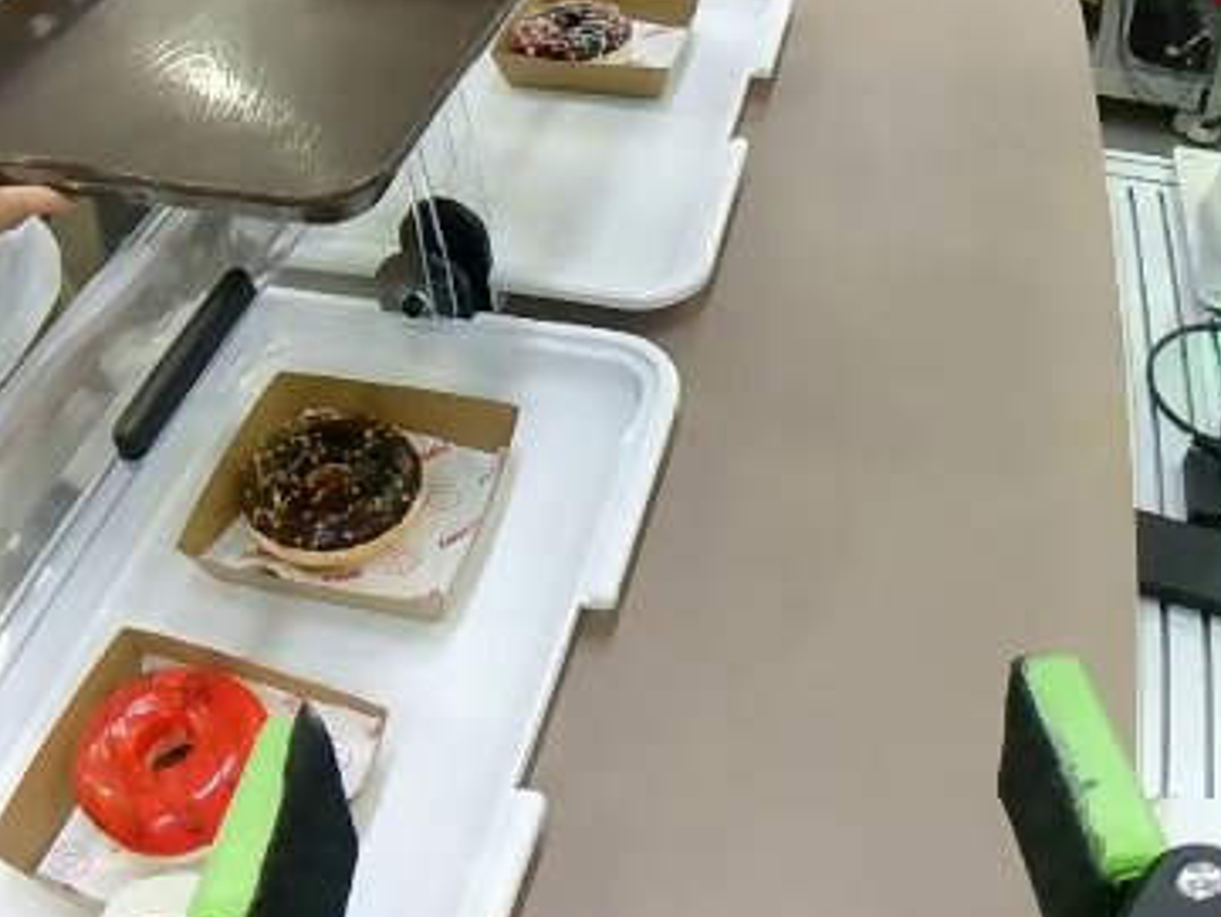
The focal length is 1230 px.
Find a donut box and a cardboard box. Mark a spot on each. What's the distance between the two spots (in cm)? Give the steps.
Donut box: at (465, 438), depth ≈ 65.0 cm
Cardboard box: at (667, 8), depth ≈ 101.4 cm
Gap across the image ≈ 37.4 cm
Depth gap = 101.4 - 65.0 = 36.4 cm
Total distance = √(gap across the image² + depth gap²) = √(37.4² + 36.4²) = 52.2 cm
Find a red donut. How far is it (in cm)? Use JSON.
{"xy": [164, 752], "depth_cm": 49.0}
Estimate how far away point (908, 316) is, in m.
0.754
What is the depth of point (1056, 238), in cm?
81.6
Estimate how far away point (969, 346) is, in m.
0.729
